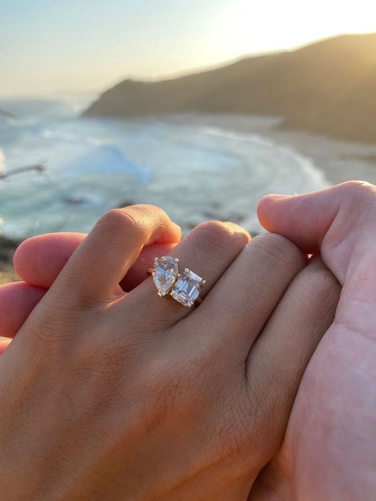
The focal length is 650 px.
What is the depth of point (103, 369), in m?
0.18
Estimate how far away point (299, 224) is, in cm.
20.9
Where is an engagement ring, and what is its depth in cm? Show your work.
Location: (175, 281)
Opposite edges: (154, 264), (202, 300)
Apparent span = sqrt((202 - 154)**2 + (300 - 264)**2) = 60 px
Real span ~ 1.7 cm
Depth = focal length * real span / apparent span = 650 * 1.7 / 60 = 18.4 cm
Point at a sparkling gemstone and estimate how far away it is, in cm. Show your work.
Location: (164, 273)
Opposite edges: (162, 295), (167, 256)
Apparent span = sqrt((167 - 162)**2 + (295 - 256)**2) = 39 px
Real span ~ 1.1 cm
Depth = focal length * real span / apparent span = 650 * 1.1 / 39 = 18.3 cm
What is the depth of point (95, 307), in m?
0.19
